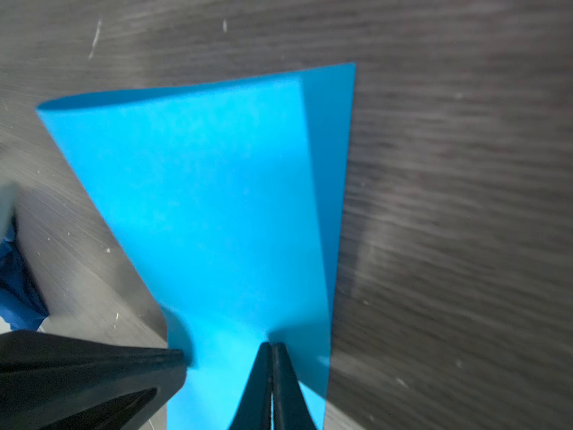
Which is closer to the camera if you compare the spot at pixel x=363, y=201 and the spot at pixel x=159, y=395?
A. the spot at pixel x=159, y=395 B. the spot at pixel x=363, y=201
B
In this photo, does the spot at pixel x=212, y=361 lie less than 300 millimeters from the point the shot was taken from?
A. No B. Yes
B
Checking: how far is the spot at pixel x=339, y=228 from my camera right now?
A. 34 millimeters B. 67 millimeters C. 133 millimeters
B
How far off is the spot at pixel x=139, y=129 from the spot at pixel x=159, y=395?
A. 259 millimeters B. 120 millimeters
B
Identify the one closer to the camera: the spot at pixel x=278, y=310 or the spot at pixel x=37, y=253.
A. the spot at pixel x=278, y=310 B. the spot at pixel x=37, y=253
A
